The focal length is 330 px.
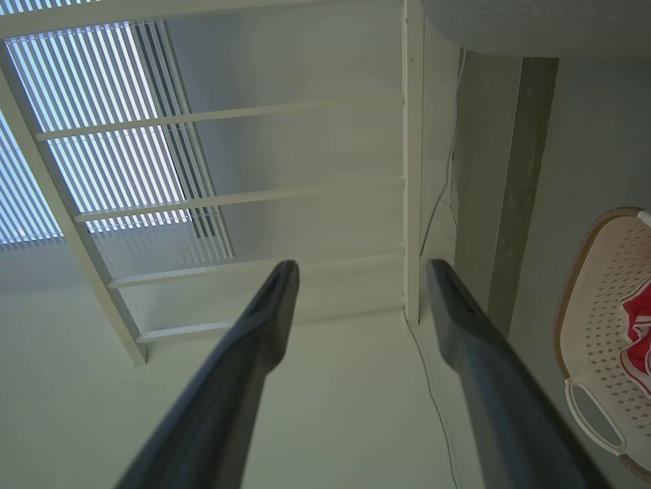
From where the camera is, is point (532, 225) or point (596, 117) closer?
point (596, 117)

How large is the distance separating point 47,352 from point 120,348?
0.251 metres

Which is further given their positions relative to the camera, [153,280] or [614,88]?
[153,280]

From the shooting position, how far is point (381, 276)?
3.485 feet

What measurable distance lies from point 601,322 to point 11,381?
5.171ft

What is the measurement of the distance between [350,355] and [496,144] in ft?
2.299

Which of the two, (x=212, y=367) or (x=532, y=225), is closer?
(x=212, y=367)

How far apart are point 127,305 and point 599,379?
1223mm

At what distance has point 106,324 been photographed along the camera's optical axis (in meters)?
1.137

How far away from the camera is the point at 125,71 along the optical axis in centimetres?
77.2

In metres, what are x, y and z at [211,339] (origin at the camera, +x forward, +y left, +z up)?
(1.076, 0.360, -0.303)

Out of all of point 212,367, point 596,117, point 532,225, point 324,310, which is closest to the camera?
point 212,367

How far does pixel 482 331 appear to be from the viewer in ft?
0.249

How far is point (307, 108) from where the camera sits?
0.726 metres

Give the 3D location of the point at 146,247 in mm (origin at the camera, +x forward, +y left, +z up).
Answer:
(1098, 572, -10)

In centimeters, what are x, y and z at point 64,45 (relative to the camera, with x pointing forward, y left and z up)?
(73.5, 57.1, 43.4)

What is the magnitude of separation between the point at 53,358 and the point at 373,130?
1.255 metres

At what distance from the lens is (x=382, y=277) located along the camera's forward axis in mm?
1060

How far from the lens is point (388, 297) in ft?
3.316

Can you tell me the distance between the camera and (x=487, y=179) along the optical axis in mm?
745

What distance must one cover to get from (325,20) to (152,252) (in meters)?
0.865

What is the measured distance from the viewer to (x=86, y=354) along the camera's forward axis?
43.43 inches

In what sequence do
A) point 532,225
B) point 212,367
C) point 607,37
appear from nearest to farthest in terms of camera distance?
1. point 212,367
2. point 607,37
3. point 532,225
